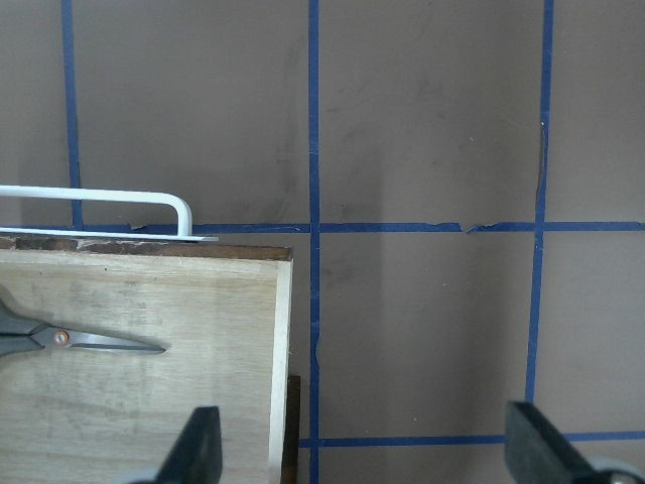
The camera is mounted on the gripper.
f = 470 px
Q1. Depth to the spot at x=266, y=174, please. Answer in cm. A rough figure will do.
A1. The camera is 48 cm from the spot at x=266, y=174.

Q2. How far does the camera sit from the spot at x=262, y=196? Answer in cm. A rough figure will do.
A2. About 48 cm from the camera.

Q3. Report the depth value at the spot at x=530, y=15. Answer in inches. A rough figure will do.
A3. 18 in, roughly.

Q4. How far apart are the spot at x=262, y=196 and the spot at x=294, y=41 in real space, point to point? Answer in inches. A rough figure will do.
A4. The distance is about 6 in.

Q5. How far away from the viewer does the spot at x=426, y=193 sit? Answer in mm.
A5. Roughly 488 mm from the viewpoint.

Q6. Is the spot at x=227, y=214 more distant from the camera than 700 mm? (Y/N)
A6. N

